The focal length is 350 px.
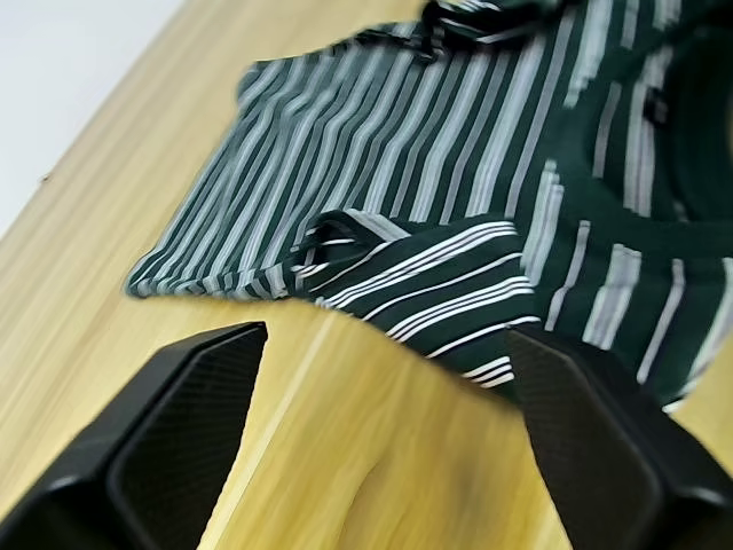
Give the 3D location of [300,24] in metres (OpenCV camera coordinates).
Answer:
(-0.089, -0.337, 0.429)

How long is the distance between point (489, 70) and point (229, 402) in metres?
0.277

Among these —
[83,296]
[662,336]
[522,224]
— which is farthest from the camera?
[83,296]

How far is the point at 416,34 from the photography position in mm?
295

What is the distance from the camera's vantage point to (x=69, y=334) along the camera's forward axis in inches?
13.95

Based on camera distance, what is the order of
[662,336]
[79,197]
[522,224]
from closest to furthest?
[662,336] → [522,224] → [79,197]

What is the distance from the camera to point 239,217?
301 mm

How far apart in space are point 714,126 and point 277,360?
26.6 cm

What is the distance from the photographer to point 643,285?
0.494ft

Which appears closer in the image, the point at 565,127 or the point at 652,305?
the point at 652,305

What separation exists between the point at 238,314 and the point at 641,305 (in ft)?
0.789

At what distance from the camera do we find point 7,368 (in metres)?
0.385

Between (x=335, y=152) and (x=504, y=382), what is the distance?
0.705 feet

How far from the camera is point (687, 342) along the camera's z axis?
136 millimetres

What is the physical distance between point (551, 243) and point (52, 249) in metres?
0.607

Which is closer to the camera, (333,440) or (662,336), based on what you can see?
(662,336)

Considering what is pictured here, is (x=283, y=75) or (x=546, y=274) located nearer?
(x=546, y=274)

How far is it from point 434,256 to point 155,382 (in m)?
0.154

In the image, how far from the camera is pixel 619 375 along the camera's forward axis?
63mm

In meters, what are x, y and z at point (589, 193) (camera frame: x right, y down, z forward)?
(0.108, -0.052, 0.172)

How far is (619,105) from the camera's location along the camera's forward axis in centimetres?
18.7

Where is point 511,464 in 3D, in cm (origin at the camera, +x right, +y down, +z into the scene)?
(5.9, 7.1, 14.8)

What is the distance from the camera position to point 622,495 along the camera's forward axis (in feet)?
0.172
